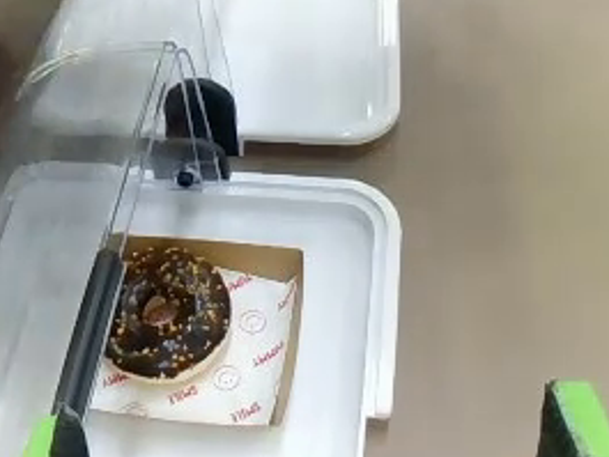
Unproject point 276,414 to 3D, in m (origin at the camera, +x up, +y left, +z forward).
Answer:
(-0.116, 0.016, 0.510)

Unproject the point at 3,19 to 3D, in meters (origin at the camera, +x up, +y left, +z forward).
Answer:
(0.112, 0.162, 0.421)

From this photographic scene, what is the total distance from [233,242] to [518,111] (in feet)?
0.87

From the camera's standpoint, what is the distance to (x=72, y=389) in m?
0.33

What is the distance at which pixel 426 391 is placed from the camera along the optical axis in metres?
0.53

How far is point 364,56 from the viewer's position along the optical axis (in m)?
0.69

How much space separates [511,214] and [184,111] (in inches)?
9.92

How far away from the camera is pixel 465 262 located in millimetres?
589

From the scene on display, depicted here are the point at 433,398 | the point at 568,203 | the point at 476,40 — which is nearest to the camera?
the point at 433,398

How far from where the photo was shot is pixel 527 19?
28.93 inches

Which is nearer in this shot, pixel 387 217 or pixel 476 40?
pixel 387 217

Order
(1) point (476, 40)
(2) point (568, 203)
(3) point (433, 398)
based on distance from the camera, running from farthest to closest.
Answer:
1. (1) point (476, 40)
2. (2) point (568, 203)
3. (3) point (433, 398)

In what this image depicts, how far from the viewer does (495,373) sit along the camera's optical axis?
0.54 metres

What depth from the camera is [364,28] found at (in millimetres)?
711

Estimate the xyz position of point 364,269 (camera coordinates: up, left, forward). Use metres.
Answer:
(-0.029, -0.041, 0.572)

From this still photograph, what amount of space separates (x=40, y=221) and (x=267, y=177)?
17.0cm

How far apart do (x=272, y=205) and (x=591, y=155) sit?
262 millimetres

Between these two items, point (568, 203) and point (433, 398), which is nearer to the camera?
point (433, 398)

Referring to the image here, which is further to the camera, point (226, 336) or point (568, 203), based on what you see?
point (568, 203)

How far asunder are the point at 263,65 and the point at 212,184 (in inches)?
5.66

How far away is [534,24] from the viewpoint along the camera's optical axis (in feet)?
2.40

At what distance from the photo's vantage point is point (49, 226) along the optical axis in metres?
0.59

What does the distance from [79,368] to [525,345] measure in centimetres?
32.8
